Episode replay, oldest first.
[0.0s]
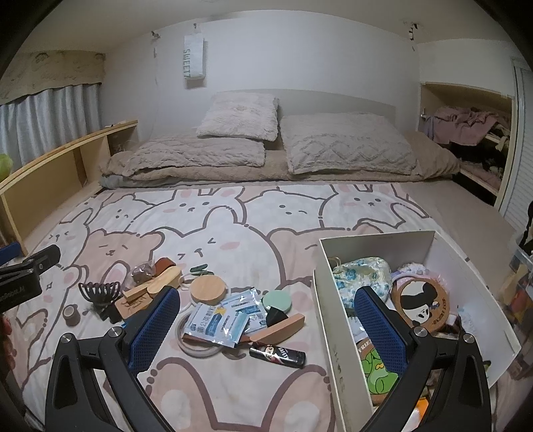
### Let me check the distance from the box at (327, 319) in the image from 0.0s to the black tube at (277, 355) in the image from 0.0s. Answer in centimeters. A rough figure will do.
Looks like 9 cm.

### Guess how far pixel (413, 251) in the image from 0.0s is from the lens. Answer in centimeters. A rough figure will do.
About 33 cm from the camera.

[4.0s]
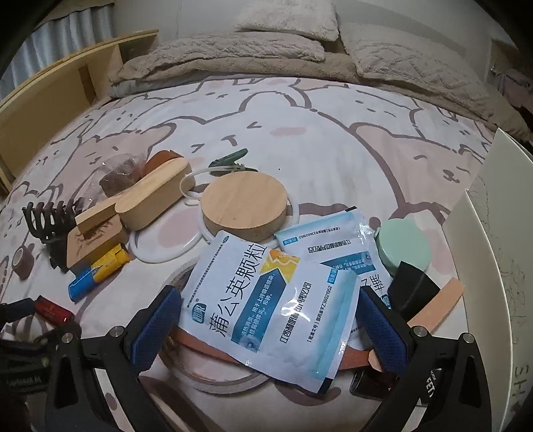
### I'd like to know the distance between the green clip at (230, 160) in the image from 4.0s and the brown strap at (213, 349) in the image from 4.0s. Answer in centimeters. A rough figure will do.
It comes to 15 cm.

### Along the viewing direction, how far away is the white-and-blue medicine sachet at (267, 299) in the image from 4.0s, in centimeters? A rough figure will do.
The depth is 10 cm.

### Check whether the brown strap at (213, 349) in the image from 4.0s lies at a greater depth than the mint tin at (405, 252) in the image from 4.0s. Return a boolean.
false

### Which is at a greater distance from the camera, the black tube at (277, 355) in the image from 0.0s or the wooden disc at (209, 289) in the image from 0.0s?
The wooden disc, I'd say.

